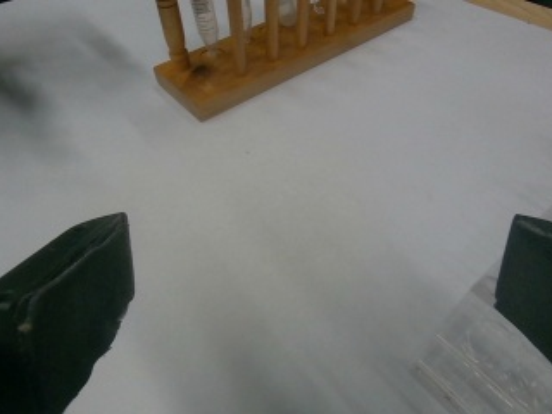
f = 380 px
The spot at pixel (282, 382) — depth in centimeters?
16
distance camera the spot at pixel (432, 373)
Measure in centimeters.
16
I'm trying to tell which is farther from the camera, the spot at pixel (169, 311) or the spot at pixel (332, 112).
spot at pixel (332, 112)
What distance is the spot at pixel (75, 302) from the camera at in centimeters?
7
Determine whether the spot at pixel (282, 137) is positioned farther from the camera than the spot at pixel (175, 264).
yes
What is the distance between the spot at pixel (282, 382) and the spot at pixel (332, 112), measured point to point in centimeters?
19
